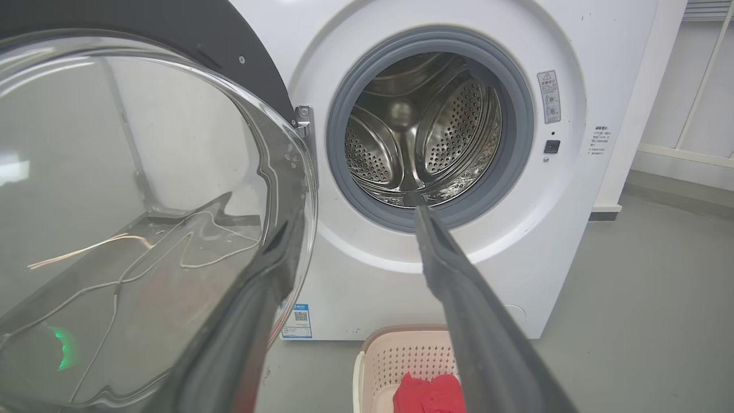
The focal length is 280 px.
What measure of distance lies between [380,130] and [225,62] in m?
0.597

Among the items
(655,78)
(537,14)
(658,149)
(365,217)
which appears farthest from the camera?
(658,149)

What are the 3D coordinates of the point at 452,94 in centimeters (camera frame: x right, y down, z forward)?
(24.6, -29.1, 78.7)

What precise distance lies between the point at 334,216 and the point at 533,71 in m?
0.404

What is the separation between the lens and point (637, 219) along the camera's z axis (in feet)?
3.980

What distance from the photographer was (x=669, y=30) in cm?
89.8

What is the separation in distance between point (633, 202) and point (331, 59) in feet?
5.604

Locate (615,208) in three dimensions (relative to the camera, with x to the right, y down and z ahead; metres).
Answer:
(1.085, 0.044, 1.182)

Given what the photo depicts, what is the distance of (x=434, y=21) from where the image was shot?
39.4 centimetres

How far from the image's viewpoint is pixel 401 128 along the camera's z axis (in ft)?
2.770

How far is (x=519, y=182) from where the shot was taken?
0.502m

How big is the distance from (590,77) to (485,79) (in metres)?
0.149

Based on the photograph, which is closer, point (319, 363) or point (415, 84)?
point (319, 363)

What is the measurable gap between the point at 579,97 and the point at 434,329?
1.555 ft

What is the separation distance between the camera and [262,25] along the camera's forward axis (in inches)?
15.07

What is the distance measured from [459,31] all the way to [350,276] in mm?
465

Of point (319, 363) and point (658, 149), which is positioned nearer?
point (319, 363)

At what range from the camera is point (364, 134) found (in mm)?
844

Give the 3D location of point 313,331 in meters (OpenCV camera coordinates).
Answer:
(-0.117, 0.307, 0.643)

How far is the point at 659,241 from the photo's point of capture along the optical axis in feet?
3.482

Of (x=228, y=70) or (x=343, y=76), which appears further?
(x=343, y=76)

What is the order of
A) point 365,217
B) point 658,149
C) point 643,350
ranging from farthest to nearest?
point 658,149, point 643,350, point 365,217

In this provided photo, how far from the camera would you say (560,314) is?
0.756m
